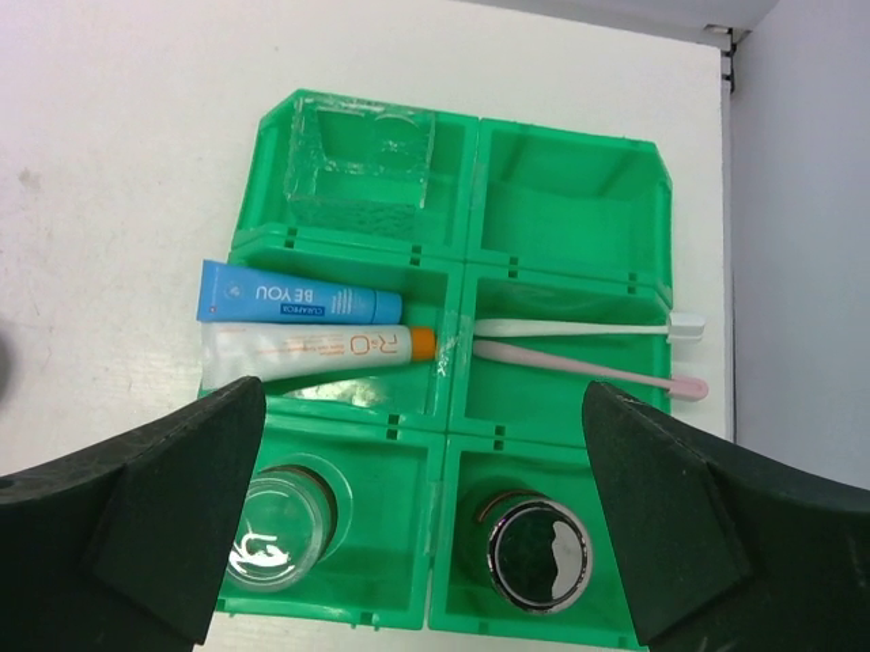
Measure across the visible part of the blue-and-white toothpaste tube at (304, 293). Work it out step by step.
Real size ≈ 14.6 cm
Edges: (200, 291), (399, 295)
Size in pixels = √((399 - 200)² + (295 - 291)²) = 199 px
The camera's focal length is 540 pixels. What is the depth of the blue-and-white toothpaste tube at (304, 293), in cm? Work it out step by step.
Depth = focal length × real size / size in pixels = 540 × 14.6 / 199 = 39.6 cm
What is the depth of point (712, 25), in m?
0.562
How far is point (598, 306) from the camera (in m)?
0.405
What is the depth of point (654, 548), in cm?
10.1
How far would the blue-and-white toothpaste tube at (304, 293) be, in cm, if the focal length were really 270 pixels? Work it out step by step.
Depth = focal length × real size / size in pixels = 270 × 14.6 / 199 = 19.8 cm
